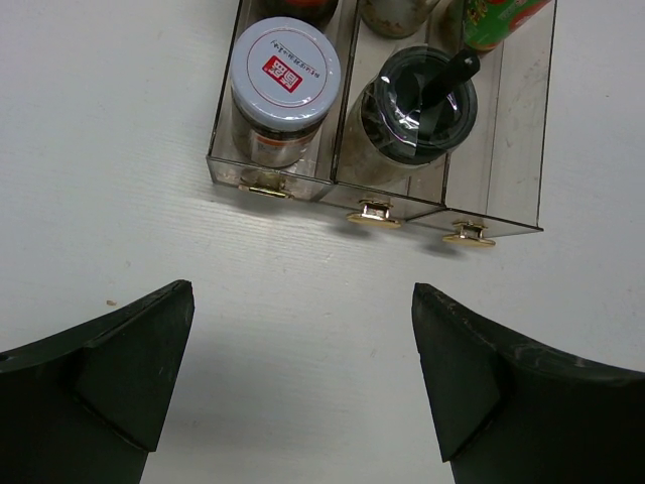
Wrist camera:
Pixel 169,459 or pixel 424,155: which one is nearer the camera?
pixel 424,155

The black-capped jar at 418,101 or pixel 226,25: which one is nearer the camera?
the black-capped jar at 418,101

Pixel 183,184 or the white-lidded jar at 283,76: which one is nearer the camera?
the white-lidded jar at 283,76

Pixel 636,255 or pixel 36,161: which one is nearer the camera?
pixel 36,161

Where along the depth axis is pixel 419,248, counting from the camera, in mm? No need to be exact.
about 332 mm

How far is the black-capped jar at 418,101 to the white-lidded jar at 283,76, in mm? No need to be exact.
about 74 mm

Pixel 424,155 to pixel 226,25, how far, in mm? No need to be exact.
about 201 mm

